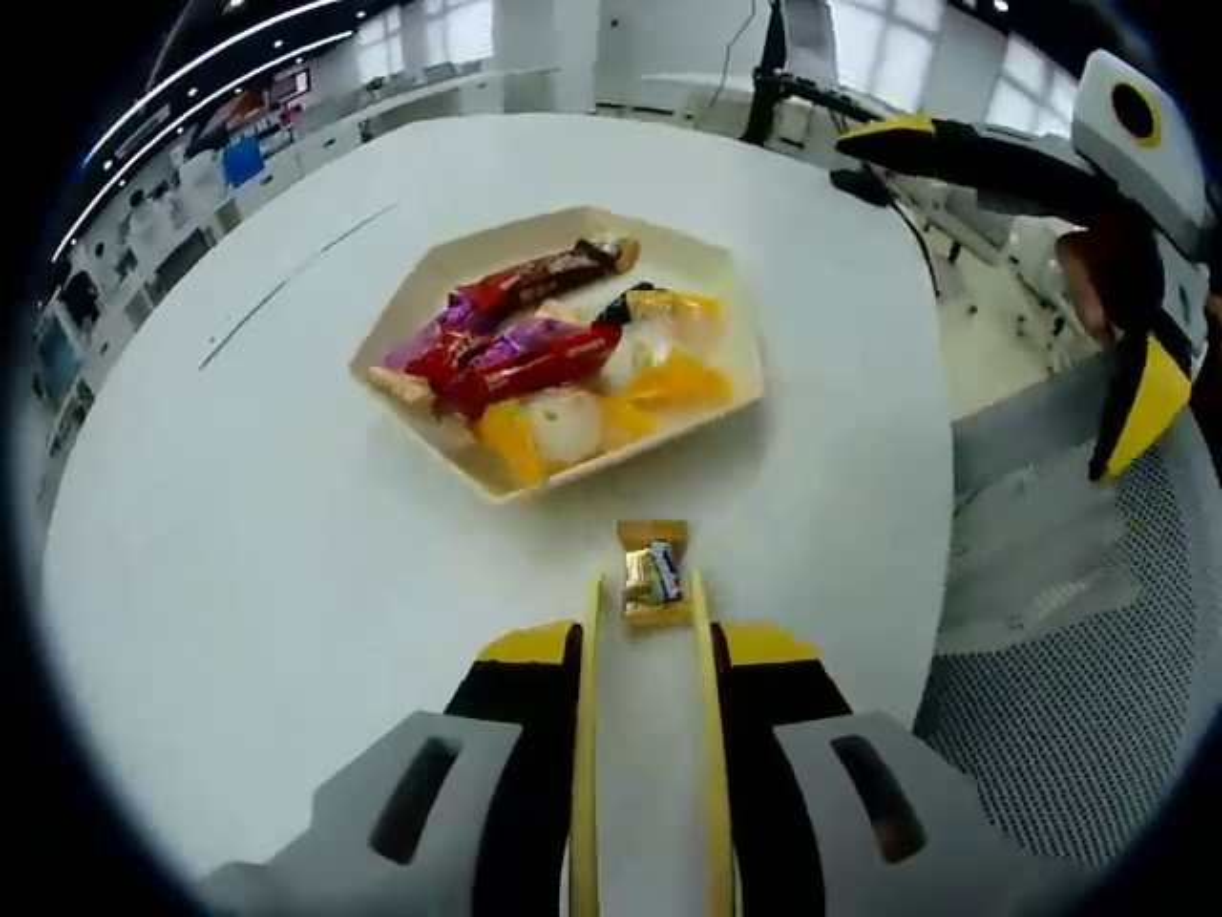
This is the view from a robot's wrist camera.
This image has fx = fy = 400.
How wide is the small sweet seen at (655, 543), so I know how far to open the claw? 0.8 in
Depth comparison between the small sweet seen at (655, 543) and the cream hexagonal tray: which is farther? the cream hexagonal tray
